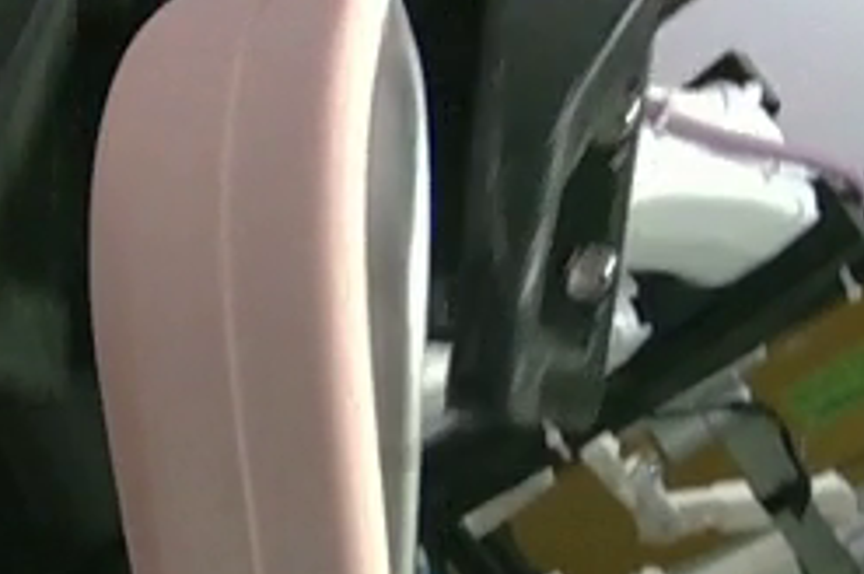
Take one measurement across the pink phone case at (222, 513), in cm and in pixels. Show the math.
Real size ≈ 1.2 cm
Edge pixels: (124, 515), (383, 510)
Size in pixels = √((383 − 124)² + (515 − 510)²) = 259 px
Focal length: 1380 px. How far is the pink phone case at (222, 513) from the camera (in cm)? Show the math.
Depth = focal length × real size / size in pixels = 1380 × 1.2 / 259 = 6.4 cm
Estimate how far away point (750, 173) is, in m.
0.471
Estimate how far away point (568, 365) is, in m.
0.176
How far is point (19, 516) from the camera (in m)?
0.447
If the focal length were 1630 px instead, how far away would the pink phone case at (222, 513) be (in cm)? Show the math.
Depth = focal length × real size / size in pixels = 1630 × 1.2 / 259 = 7.6 cm
